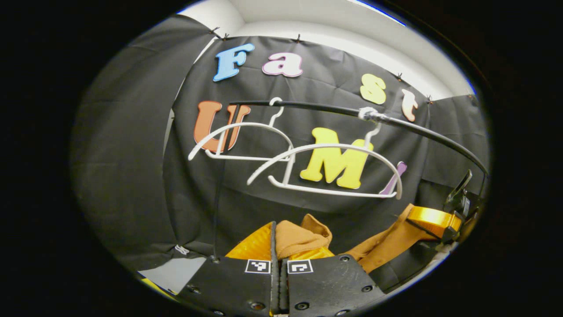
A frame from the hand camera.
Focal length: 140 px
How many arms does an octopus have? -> An octopus has eight arms.
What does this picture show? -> It shows two white hangers on a dark rail in front of a black cloth backdrop decorated with large colourful letters, with a gripper at the bottom holding brown and yellow-orange fabric.
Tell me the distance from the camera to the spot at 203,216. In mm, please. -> 746
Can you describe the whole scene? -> A wide-angle, fisheye view shows a black cloth backdrop with colourful letters on it and a dark rail in front, where two white hangers hang. At the bottom, the dark jaws of a gripper with black-and-white square markers sit in front of brown and yellow-orange fabric. A pale wall is visible above the backdrop, and the edges of the image are black.
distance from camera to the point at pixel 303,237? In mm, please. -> 97
